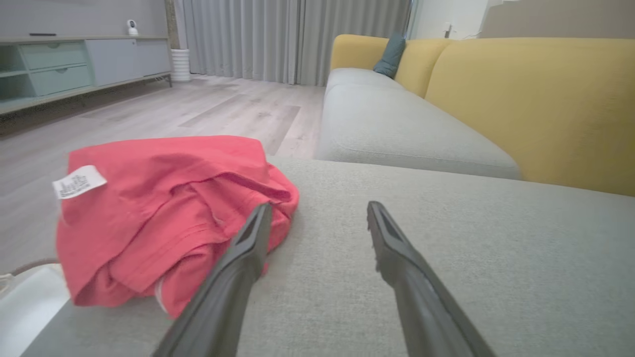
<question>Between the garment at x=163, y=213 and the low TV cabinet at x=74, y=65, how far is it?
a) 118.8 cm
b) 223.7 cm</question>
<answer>b</answer>
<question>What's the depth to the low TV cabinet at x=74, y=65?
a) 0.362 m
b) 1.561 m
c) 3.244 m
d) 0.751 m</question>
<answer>b</answer>
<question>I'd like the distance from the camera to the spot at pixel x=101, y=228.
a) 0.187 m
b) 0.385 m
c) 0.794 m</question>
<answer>a</answer>
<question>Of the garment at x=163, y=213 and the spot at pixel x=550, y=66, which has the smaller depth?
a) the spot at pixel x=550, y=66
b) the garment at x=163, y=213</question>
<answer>b</answer>
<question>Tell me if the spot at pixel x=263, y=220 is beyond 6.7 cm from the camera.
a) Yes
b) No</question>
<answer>a</answer>
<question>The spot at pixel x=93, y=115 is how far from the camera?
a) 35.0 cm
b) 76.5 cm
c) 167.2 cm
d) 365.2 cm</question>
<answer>c</answer>
